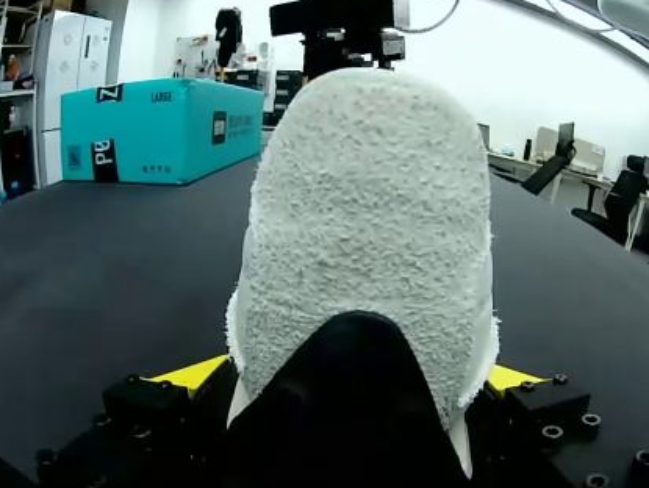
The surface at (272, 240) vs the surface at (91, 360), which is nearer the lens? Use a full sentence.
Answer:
Of the surface at (91, 360) and the surface at (272, 240), the one nearer the lens is the surface at (272, 240).
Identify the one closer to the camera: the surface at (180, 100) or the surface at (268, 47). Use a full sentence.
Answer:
When the surface at (180, 100) and the surface at (268, 47) are compared by distance to the camera, the closer is the surface at (180, 100).
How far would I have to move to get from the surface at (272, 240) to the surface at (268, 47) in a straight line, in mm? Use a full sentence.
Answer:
In the real scene, the surface at (272, 240) and the surface at (268, 47) are separated by 3507 millimeters, point to point.
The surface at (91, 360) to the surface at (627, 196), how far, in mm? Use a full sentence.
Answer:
Between the surface at (91, 360) and the surface at (627, 196), the distance is 3325 millimeters.
